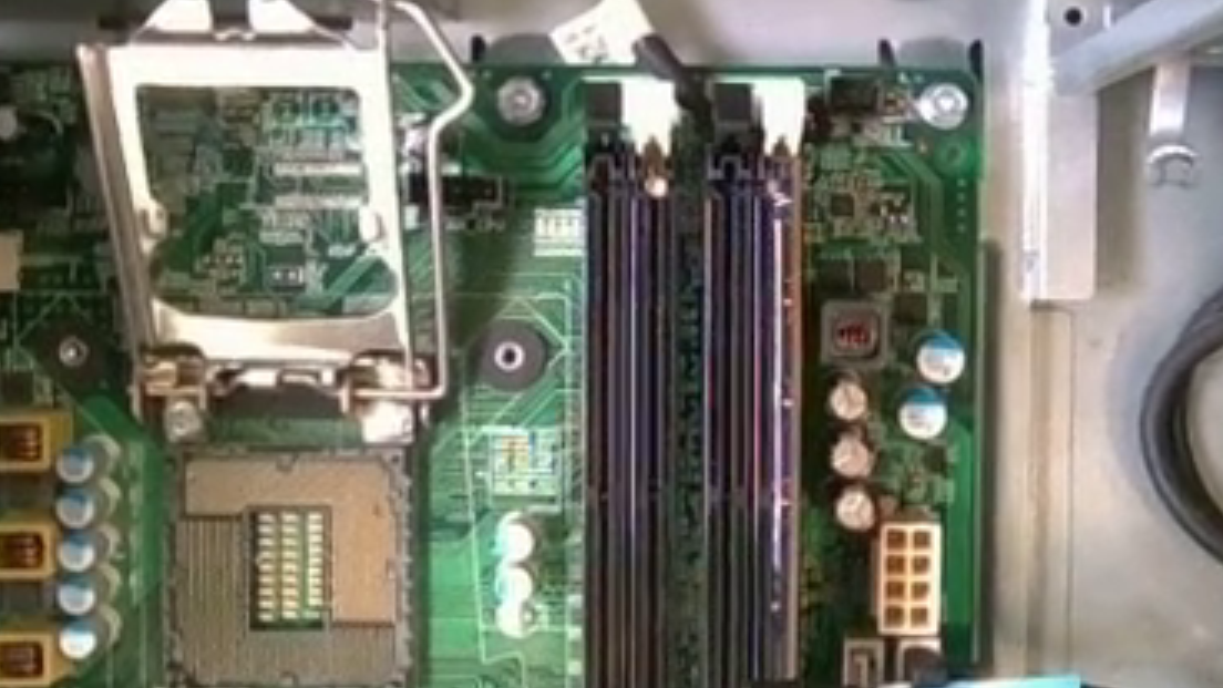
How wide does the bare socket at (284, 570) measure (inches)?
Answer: 1.6
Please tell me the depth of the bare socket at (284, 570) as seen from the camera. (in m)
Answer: 0.225
